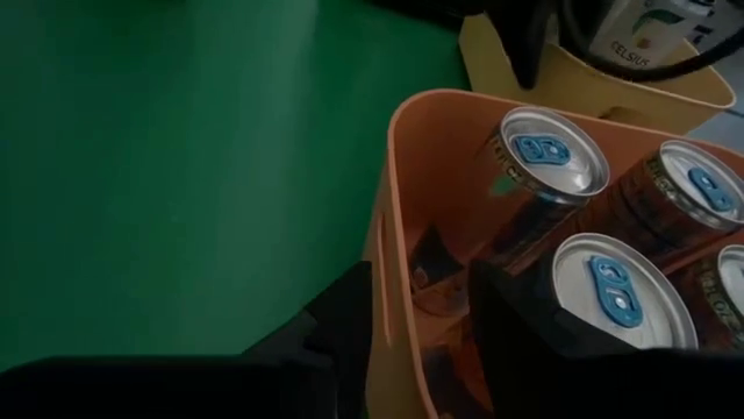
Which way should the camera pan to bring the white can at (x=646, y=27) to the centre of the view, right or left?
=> Right.
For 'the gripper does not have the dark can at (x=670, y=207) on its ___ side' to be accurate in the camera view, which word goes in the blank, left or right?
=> Left.
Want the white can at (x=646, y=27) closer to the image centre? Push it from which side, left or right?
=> Right.
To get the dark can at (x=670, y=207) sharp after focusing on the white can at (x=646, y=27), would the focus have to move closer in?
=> Yes.
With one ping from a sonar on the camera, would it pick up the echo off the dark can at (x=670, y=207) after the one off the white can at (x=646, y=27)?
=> No.
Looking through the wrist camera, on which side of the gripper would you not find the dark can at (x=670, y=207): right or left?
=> Left.
